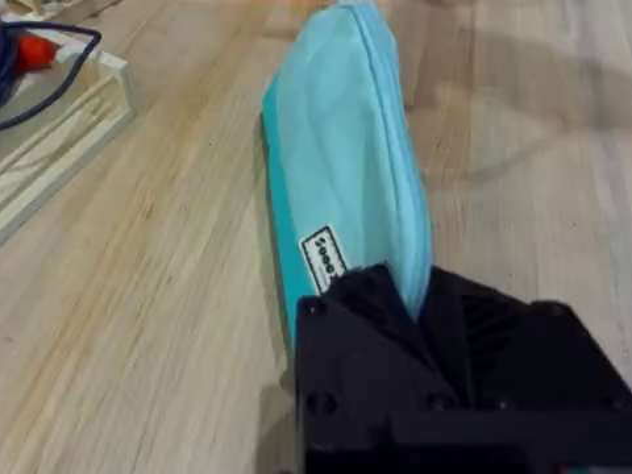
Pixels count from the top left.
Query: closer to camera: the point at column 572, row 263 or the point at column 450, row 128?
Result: point at column 572, row 263
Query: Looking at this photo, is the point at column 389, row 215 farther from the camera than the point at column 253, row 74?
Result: no
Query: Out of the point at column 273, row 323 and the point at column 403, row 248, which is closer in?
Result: point at column 403, row 248
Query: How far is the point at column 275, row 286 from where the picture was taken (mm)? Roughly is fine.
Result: 268
